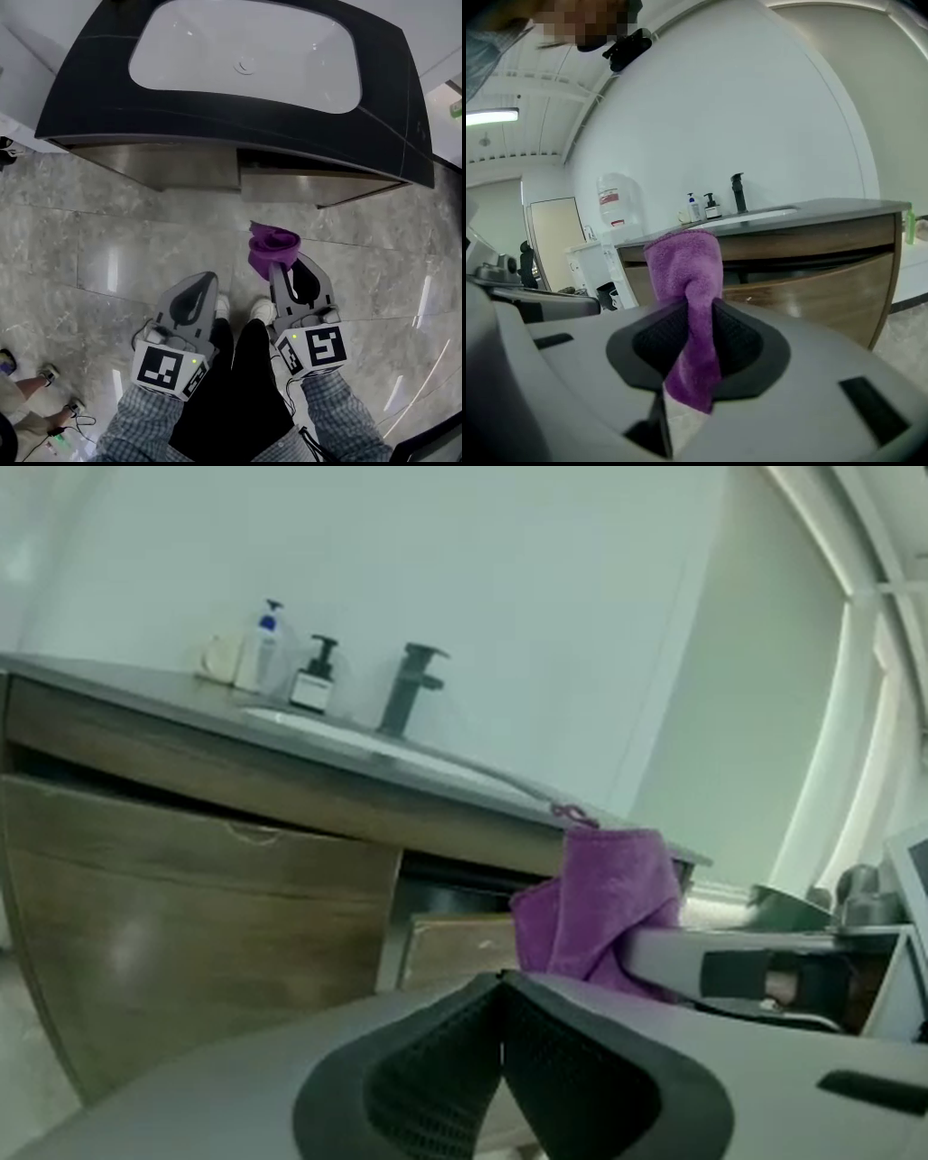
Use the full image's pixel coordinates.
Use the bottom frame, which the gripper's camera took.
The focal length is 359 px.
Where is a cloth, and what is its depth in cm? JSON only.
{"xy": [601, 898], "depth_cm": 16.9}
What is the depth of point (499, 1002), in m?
0.10
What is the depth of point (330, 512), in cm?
57.1
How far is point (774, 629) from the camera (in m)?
1.31
